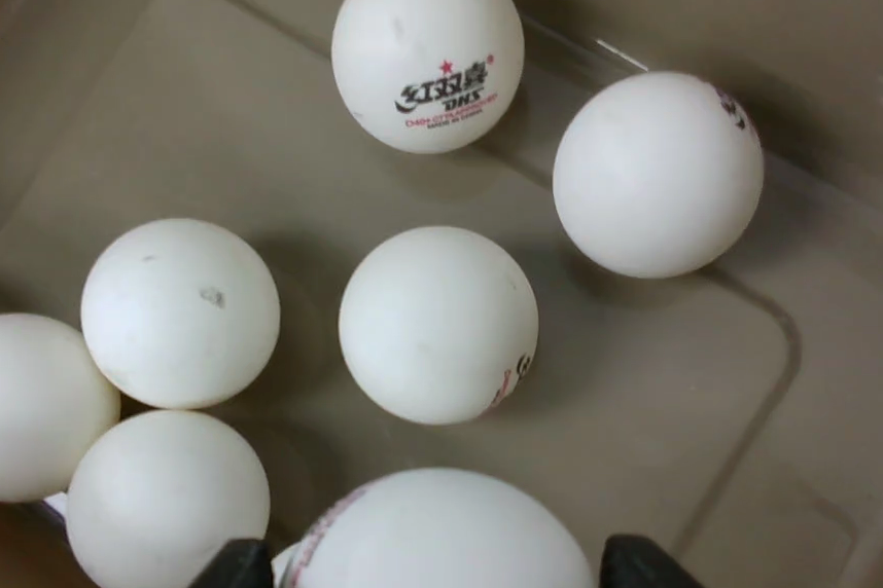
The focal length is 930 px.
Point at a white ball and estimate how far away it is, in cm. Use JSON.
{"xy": [660, 156], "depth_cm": 16.9}
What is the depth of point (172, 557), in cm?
17.4
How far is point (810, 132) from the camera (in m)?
0.196
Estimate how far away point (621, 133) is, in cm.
17.1
